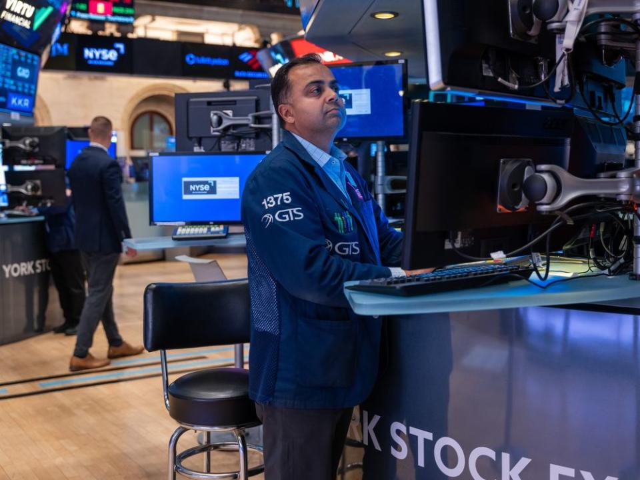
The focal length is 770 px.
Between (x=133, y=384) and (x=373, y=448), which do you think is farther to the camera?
(x=133, y=384)

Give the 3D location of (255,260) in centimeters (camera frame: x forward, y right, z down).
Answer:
(196, -16, 5)

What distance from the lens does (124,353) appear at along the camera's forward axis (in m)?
5.31

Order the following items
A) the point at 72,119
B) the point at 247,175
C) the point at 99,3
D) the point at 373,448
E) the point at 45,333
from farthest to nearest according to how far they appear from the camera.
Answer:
the point at 72,119
the point at 99,3
the point at 45,333
the point at 247,175
the point at 373,448

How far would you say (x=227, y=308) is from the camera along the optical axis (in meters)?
2.62

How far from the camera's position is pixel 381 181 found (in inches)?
152

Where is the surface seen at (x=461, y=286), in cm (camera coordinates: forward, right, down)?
(165, 30, 10)

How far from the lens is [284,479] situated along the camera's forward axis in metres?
1.93

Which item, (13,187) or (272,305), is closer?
(272,305)

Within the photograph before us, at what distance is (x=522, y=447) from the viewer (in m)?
1.88

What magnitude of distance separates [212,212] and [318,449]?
2101 mm

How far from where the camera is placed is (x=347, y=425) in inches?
81.5

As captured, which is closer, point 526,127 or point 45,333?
point 526,127

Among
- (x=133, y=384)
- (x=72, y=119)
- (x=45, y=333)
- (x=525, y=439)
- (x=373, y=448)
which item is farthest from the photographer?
(x=72, y=119)

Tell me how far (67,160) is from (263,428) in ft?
21.3

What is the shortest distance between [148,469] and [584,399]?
2.09 metres

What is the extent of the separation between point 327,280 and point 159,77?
10.8 meters

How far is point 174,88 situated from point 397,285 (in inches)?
686

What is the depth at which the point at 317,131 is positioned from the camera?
78.2 inches

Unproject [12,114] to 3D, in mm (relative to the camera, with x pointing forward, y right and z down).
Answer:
(6863, -2727, -1114)

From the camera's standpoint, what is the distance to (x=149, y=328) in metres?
2.49

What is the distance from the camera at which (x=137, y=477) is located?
3.18 m

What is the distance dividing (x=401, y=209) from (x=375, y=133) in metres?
0.52
